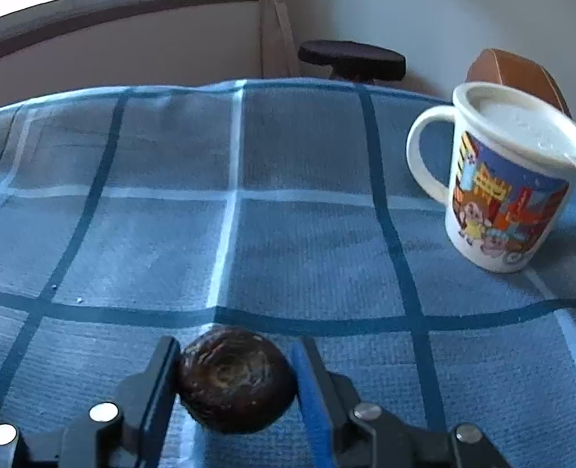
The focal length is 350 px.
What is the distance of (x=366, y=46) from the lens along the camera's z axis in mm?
1889

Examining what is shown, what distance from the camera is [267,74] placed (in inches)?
87.71

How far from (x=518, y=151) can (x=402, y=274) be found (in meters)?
0.096

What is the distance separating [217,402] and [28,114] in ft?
1.090

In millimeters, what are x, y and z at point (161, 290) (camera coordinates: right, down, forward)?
(-66, 29, 172)

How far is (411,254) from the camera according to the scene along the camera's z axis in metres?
0.209

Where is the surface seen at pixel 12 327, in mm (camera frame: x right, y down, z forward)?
(-150, 50, 142)

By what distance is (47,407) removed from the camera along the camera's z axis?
11.4 cm

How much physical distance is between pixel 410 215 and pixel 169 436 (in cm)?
20.3

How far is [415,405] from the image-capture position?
0.438 ft

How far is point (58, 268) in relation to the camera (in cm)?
18.1

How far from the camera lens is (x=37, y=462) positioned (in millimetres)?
50

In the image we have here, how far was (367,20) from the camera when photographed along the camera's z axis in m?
1.955

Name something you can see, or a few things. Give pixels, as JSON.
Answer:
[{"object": "white lid", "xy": [526, 122]}]

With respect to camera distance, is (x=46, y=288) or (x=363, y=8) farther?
(x=363, y=8)

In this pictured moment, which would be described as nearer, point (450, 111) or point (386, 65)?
point (450, 111)

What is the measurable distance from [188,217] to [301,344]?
138 mm

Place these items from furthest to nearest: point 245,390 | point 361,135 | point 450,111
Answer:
point 361,135, point 450,111, point 245,390
